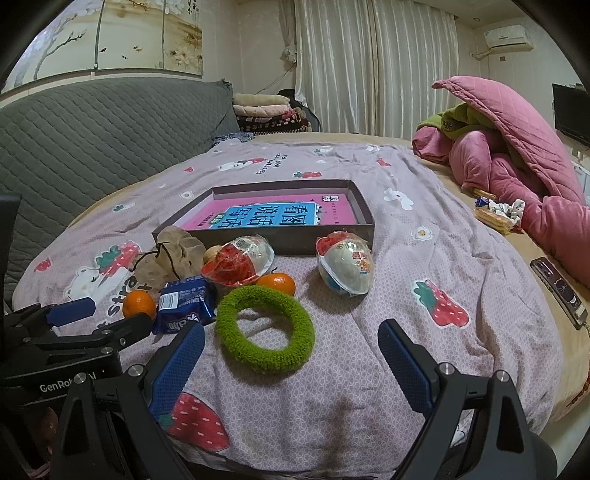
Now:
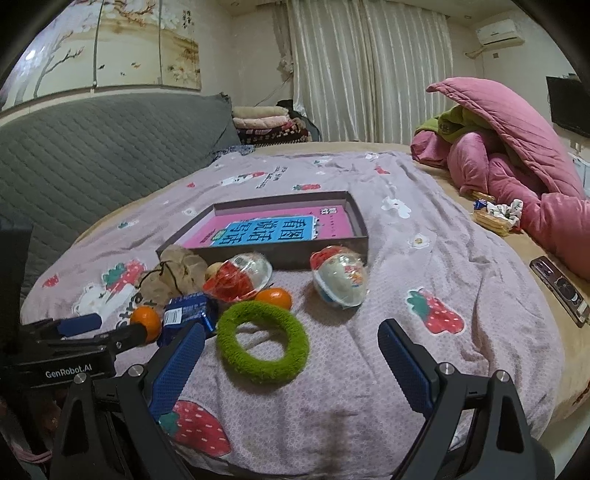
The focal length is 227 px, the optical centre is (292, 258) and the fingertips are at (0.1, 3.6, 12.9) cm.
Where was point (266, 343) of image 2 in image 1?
[268, 331]
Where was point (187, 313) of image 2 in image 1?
[184, 297]
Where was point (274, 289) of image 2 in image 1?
[276, 274]
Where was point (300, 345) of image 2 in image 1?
[305, 334]
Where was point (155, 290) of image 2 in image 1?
[150, 273]
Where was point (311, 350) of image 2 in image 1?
[316, 339]
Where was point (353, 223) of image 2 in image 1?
[356, 211]
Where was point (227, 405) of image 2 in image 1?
[226, 397]
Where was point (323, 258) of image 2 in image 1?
[330, 243]
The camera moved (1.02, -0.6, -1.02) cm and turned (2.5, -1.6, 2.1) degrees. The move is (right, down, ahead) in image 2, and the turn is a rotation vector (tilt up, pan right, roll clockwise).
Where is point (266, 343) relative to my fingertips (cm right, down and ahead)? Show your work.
Match in image 1: (268, 331)
Lens distortion: small
Corrected for the turn = (268, 331) rotated by (-2.5, 1.6, -2.1) degrees = (277, 343)
Shift in x = 277 − 266 = 11 px
Pixels from centre = 277 − 292 = -15 px
Depth = (focal length × move right − pixels from centre × move ahead) / shift = (227 × 1.02 − (-15) × (-1.02)) / 11 = (231.54 − 15.3) / 11 = 216.24 / 11 = 19.7 cm
Right of the camera ≈ -2.4 cm
Down from the camera ≈ 7.8 cm
From the fingertips = (right, down, depth) − fingertips = (-2.4, 7.8, 19.7) − (0.1, 3.6, 12.9) = (-2.5, 4.2, 6.8) cm
Would closing now pinch that exact spot? no
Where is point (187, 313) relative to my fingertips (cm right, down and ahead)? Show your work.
Match in image 1: (184, 297)
Lens distortion: too large to triangulate
Depth by eye ≈ 20.1 cm
Right of the camera ≈ -10.4 cm
Down from the camera ≈ 5.4 cm
From the fingertips = (right, down, depth) − fingertips = (-10.4, 5.4, 20.1) − (0.1, 3.6, 12.9) = (-10.5, 1.8, 7.2) cm
Would closing now pinch that exact spot? no
